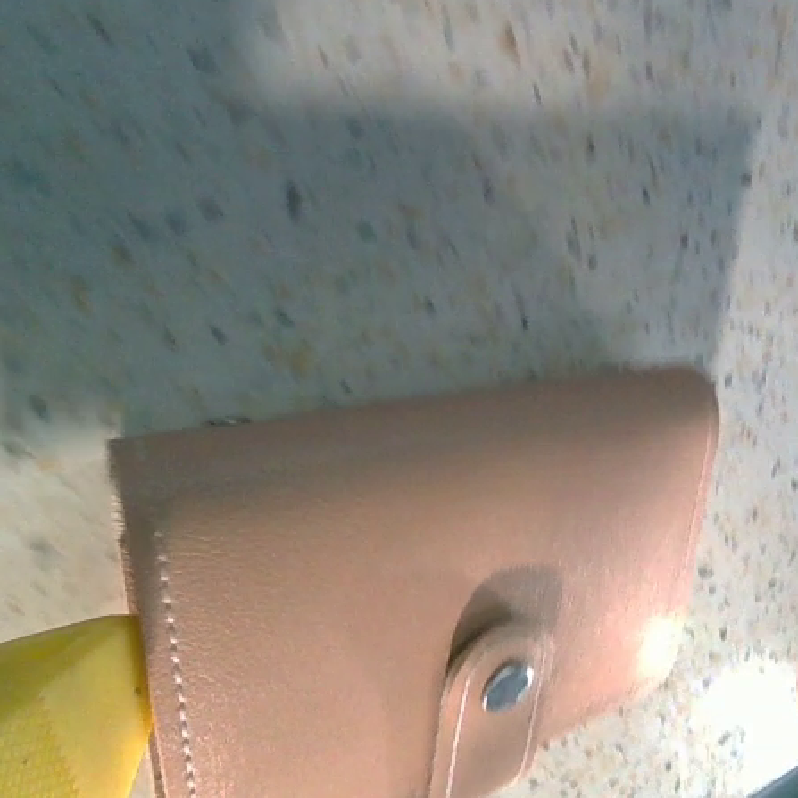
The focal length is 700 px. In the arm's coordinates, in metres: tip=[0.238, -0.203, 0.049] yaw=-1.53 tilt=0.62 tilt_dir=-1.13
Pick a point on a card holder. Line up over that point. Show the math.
Card holder: at (415, 598)
Spot straight below the gripper: (420, 604)
Offset right in the image ≈ 0.000 m
Offset up in the image ≈ 0.001 m
Image right, in the arm's axes = (cos(yaw), sin(yaw)) = (cos(-1.53), sin(-1.53)) = (0.041, -0.999)
Image up, in the arm's axes = (-sin(yaw), cos(yaw)) = (0.999, 0.041)
Move = offset right × image right + offset up × image up = 0.000 × (0.041, -0.999) + 0.001 × (0.999, 0.041) = (0.001, 0.000) m
Goal = tip + move = (0.238, -0.203) + (0.001, 0.000) = (0.239, -0.203) m
Length of the move = √(0.001² + 0.000²) = 0.001 m
Lined up before moving (within 0.02 m)? 0.001 < 0.02, so yes
